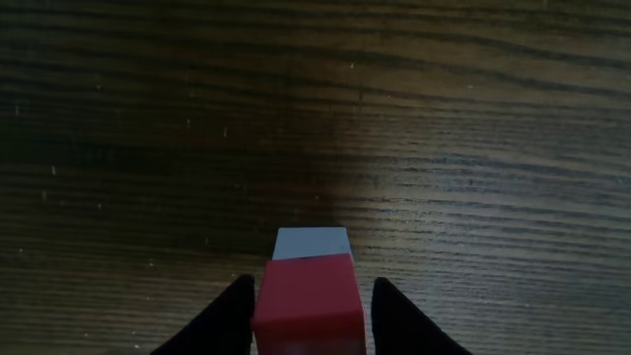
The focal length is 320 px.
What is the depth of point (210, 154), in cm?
11.6
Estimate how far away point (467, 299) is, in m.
0.13
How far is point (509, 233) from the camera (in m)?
0.12
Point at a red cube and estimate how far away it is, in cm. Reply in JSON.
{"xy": [308, 321], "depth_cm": 7.3}
